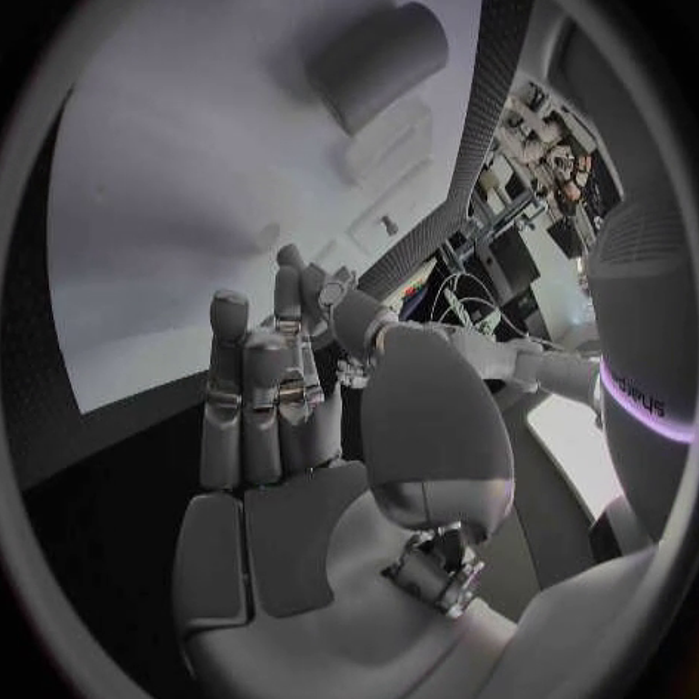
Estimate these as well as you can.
Prompt: Can you tell how far point (356,261) is from the camera? Report lengths in cm. Reply in plain English.
Response: The depth is 28.0 centimeters.

Prompt: Report the depth value at point (288,184). Report lengths in cm. Reply in plain English.
Response: Its depth is about 10.3 centimeters.

Prompt: Distance of point (280,221) from camera < 5 centimeters?
Response: No.

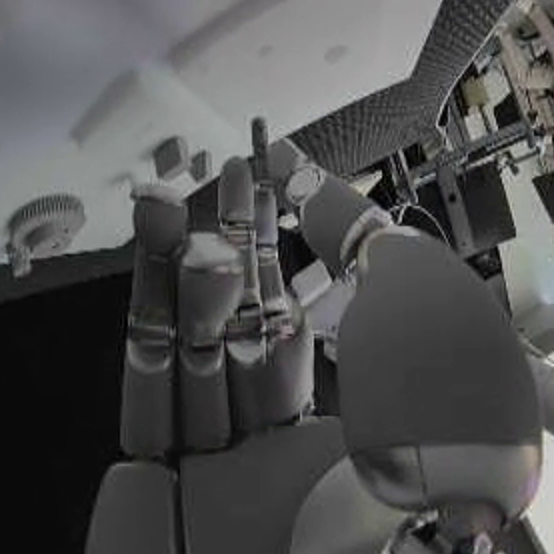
Prompt: Can you tell how far point (527,65) is from the camera? Report lengths in cm. Reply in plain English.
Response: The depth is 135.0 centimeters.

Prompt: Report the depth value at point (531,73). Report lengths in cm. Reply in plain English.
Response: Its depth is about 131.6 centimeters.

Prompt: Distance of point (541,203) from camera < 140 centimeters?
Response: No.

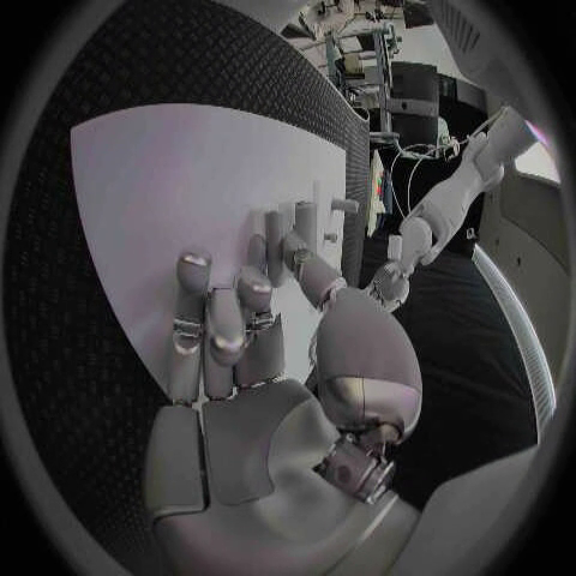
Prompt: Can you tell how far point (234,138) is from the camera? Report lengths in cm. Reply in plain English.
Response: The depth is 9.7 centimeters.

Prompt: Report the depth value at point (313,221). Report lengths in cm. Reply in plain English.
Response: Its depth is about 15.2 centimeters.

Prompt: Distance of point (366,261) from camera < 340 centimeters?
Response: Yes.

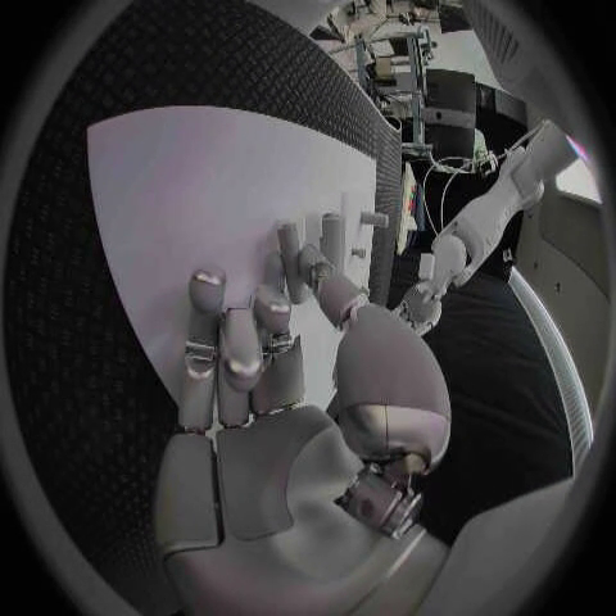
Prompt: Can you tell how far point (453,345) is from the camera? Report lengths in cm. Reply in plain English.
Response: The depth is 100.1 centimeters.

Prompt: Report the depth value at point (384,289). Report lengths in cm. Reply in plain English.
Response: Its depth is about 59.2 centimeters.

Prompt: Distance of point (273,229) from camera < 30 centimeters?
Response: Yes.

